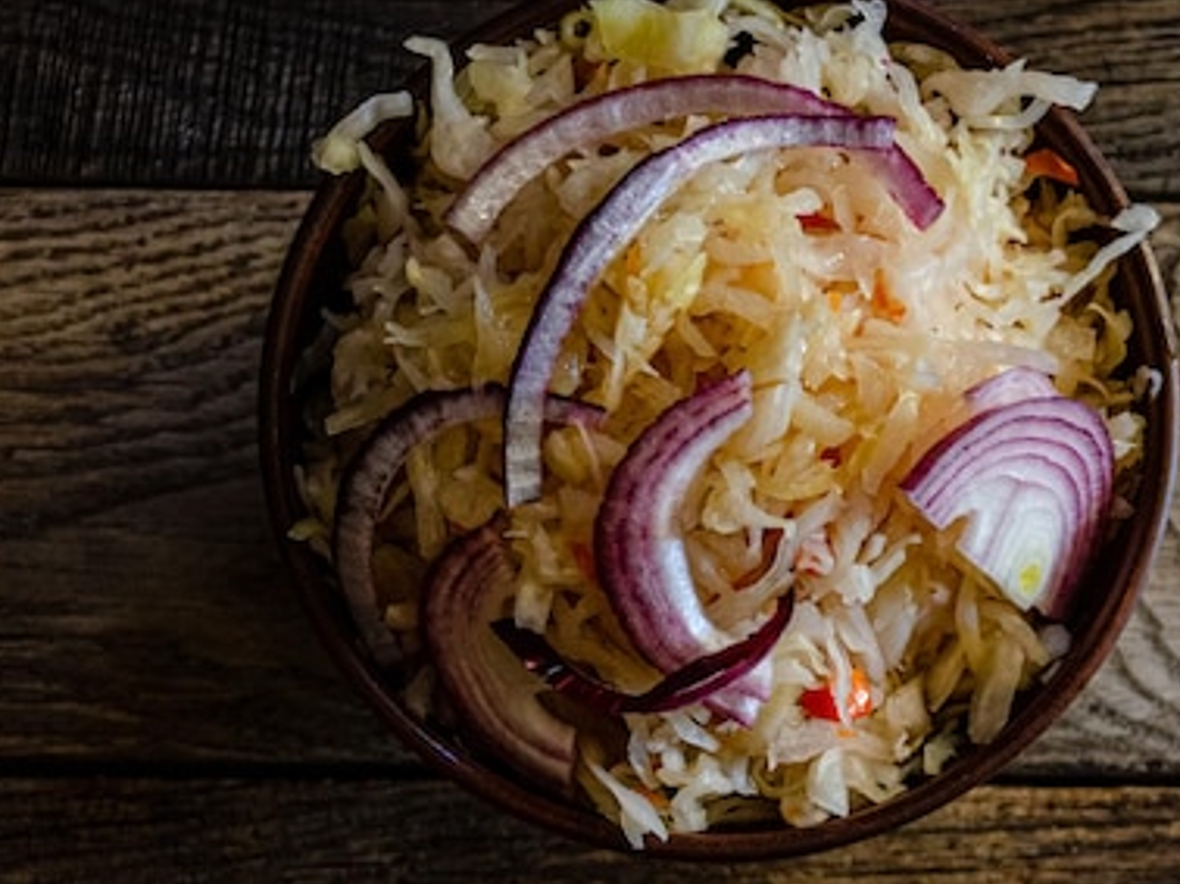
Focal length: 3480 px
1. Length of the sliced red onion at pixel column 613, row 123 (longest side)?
7.0 centimetres.
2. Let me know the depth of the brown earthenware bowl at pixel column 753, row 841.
61.5 centimetres.
